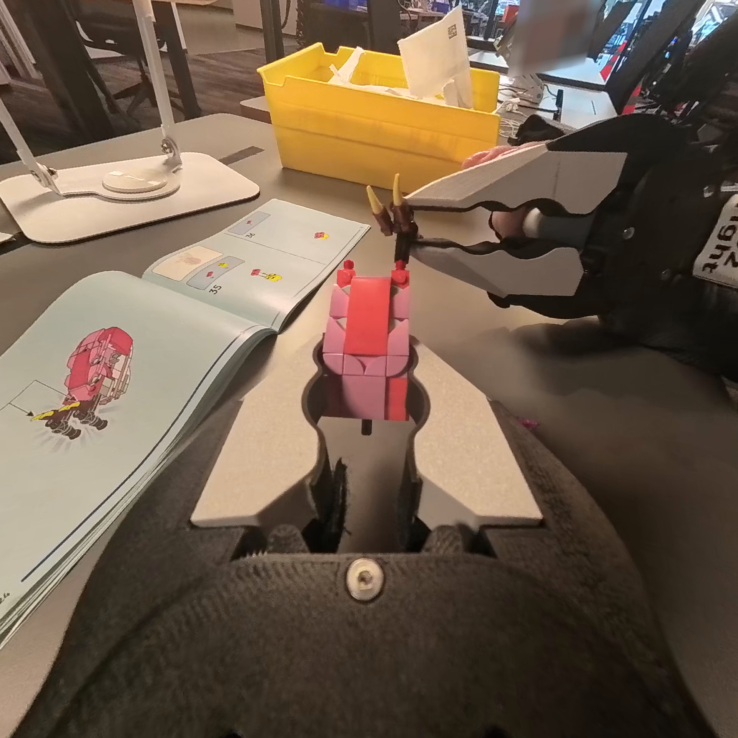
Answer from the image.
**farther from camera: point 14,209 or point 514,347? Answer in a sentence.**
It's point 14,209.

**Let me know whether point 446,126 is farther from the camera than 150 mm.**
Yes.

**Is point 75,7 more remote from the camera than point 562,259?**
Yes.

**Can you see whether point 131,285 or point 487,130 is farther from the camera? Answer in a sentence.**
The farther one is point 487,130.

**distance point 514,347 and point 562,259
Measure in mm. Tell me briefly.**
Around 102 mm, point to point.

